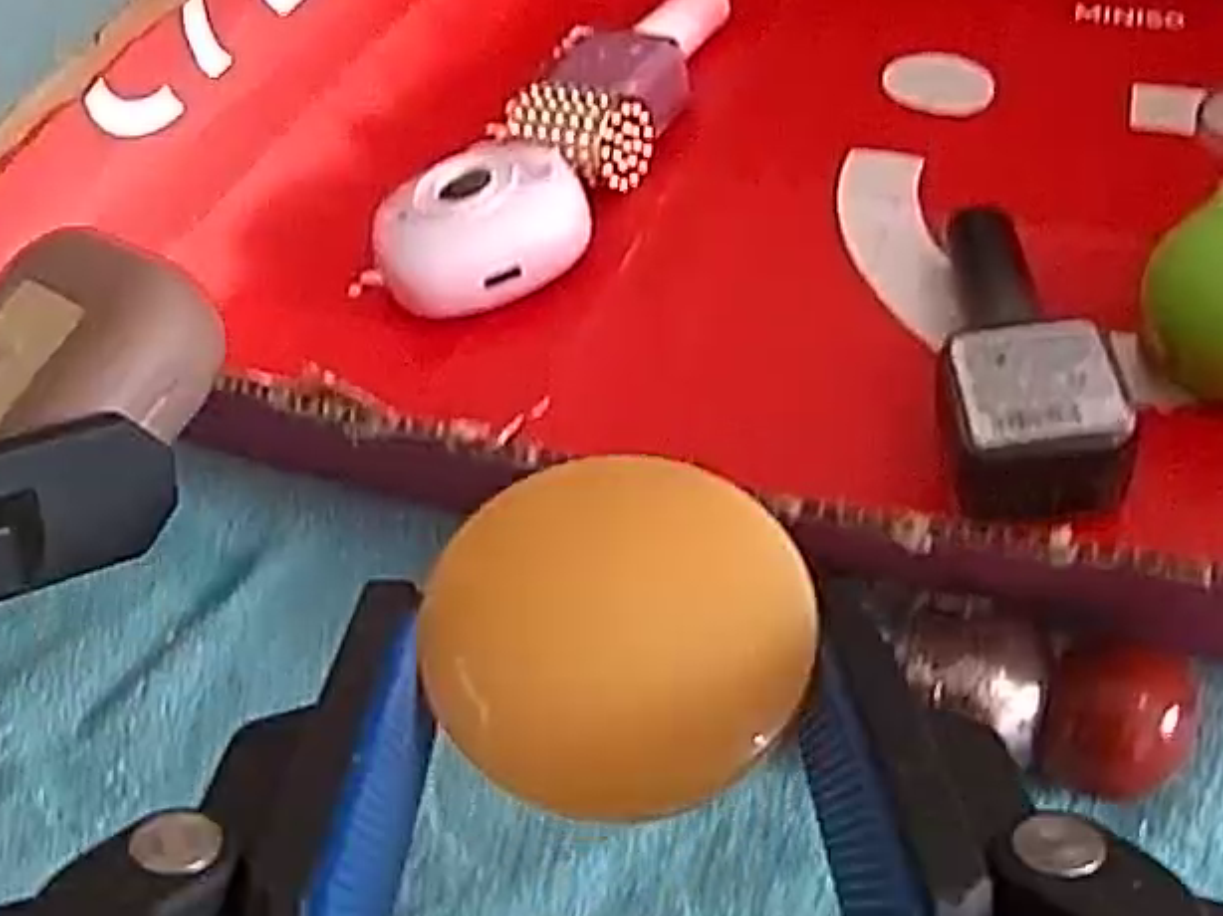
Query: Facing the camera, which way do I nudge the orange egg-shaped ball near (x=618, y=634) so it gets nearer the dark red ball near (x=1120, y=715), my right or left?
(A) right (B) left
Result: B
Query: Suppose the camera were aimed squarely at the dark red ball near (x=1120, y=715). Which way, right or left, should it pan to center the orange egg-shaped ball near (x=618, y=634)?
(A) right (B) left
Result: B
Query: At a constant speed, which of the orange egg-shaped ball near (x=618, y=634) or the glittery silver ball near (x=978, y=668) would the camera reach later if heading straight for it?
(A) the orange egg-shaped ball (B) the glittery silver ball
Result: B
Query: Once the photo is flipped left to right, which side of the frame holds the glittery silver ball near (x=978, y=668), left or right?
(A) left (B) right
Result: A
